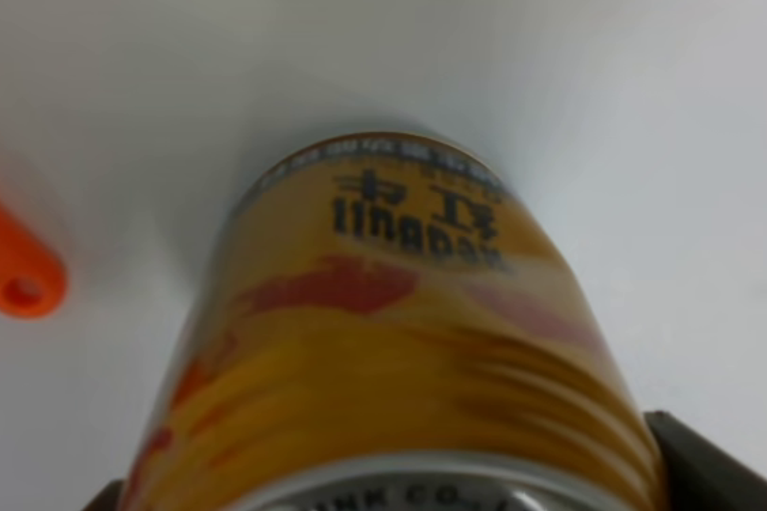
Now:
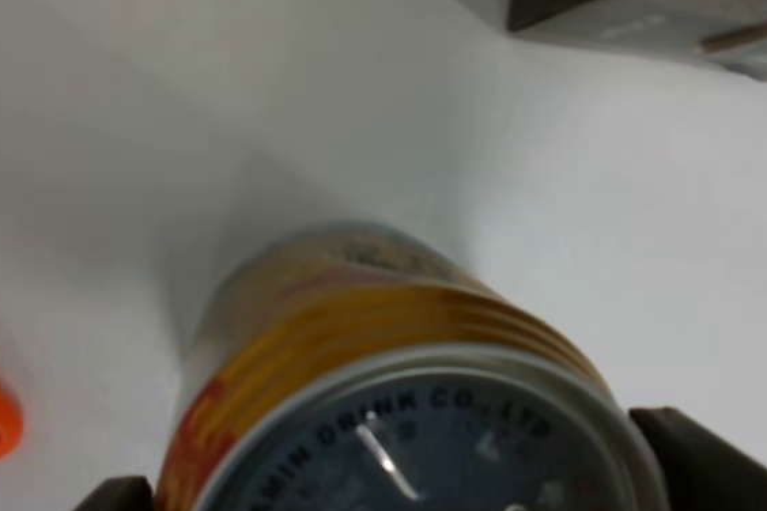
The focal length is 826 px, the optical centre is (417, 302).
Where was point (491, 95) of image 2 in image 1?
out of view
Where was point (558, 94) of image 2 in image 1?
out of view
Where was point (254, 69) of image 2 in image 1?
out of view
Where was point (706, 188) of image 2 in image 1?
out of view
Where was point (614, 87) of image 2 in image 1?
out of view
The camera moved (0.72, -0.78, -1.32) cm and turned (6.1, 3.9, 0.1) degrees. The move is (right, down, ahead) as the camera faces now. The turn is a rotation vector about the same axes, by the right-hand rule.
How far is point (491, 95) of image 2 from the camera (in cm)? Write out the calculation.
Match in image 1: out of view, so can't triangulate
Depth ≈ 15.6 cm
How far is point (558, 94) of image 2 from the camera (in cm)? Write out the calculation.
Match in image 1: out of view, so can't triangulate
Depth ≈ 15.7 cm
